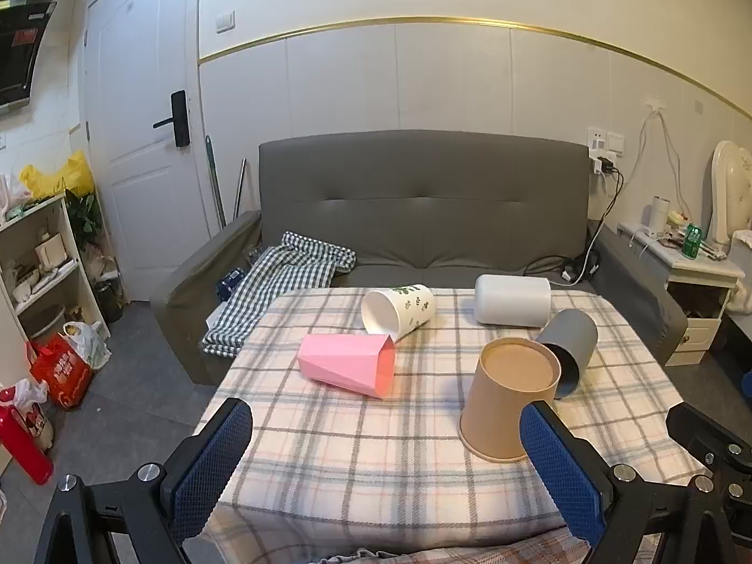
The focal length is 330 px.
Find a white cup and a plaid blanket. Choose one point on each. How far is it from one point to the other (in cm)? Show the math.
White cup: at (395, 312), depth ≈ 39.5 cm
Plaid blanket: at (299, 263), depth ≈ 100.1 cm
Offset across the image ≈ 31.2 cm
Depth offset = 100.1 - 39.5 = 60.6 cm
Straight-line distance = √(offset across the image² + depth offset²) = √(31.2² + 60.6²) = 68.2 cm
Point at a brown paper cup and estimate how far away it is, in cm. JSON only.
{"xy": [516, 371], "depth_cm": 26.3}
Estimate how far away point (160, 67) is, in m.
0.916
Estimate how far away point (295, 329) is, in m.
0.465
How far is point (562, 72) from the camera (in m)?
0.823
